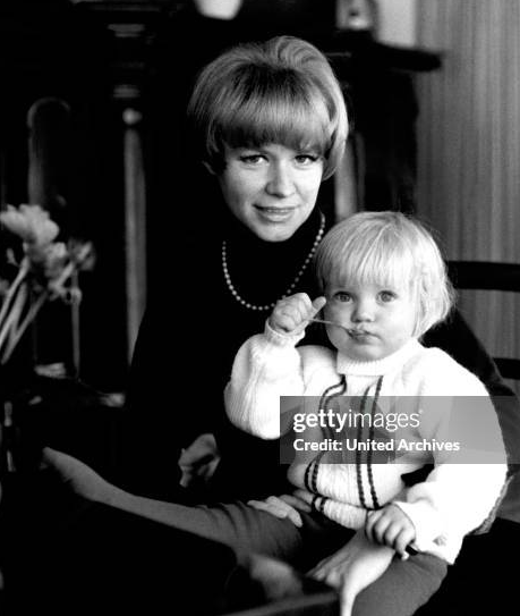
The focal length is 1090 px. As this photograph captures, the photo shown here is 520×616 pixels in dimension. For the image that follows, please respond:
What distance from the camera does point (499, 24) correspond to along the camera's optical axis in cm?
344

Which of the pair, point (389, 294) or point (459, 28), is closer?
point (389, 294)

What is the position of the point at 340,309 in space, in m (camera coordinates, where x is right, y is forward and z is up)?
(0.10, 1.37, 0.00)

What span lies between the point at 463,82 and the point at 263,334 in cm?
236

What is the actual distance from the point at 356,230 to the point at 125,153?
1475mm

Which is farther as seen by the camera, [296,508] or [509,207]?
[509,207]

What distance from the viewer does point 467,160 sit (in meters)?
3.54

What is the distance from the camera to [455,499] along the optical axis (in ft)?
4.10

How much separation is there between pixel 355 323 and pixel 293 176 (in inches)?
11.3

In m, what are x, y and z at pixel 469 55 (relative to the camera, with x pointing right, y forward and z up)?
(0.68, 3.53, 0.82)

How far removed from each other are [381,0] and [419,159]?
59 cm

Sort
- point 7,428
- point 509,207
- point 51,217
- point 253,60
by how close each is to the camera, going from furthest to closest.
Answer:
point 509,207 → point 51,217 → point 253,60 → point 7,428

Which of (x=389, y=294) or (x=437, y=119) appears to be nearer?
(x=389, y=294)

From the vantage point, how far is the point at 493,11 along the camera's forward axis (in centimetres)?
346

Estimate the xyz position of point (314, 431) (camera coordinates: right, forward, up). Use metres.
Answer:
(0.07, 1.38, -0.16)

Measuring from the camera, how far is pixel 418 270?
1.36 metres

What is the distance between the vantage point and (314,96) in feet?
4.97

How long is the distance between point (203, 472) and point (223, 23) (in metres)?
1.56

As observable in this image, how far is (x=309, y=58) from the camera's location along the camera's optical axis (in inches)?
61.3

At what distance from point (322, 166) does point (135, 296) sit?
125 cm

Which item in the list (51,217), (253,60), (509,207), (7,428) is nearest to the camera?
(7,428)

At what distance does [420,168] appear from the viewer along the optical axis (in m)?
3.65

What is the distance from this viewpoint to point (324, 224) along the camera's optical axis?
1620mm
